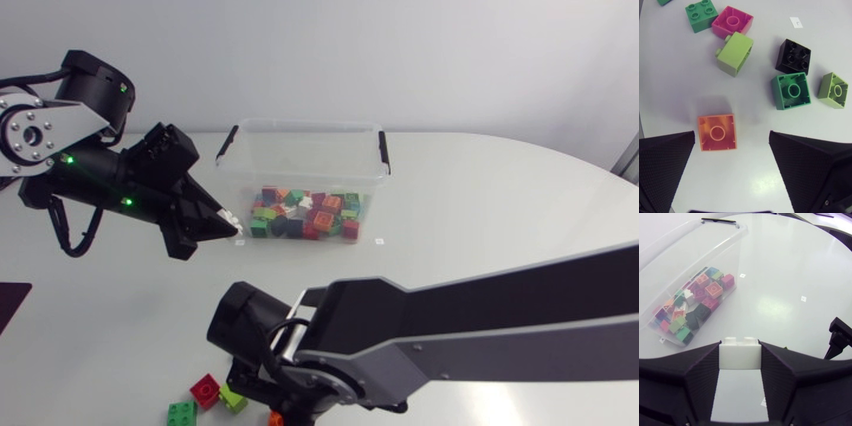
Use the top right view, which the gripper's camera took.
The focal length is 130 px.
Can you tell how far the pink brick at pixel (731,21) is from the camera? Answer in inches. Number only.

4.9

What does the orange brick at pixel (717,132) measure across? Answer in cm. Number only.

3.2

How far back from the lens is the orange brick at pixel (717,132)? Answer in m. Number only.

0.116

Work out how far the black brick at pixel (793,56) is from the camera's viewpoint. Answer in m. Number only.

0.118

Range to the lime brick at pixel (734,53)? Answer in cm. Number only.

10.8

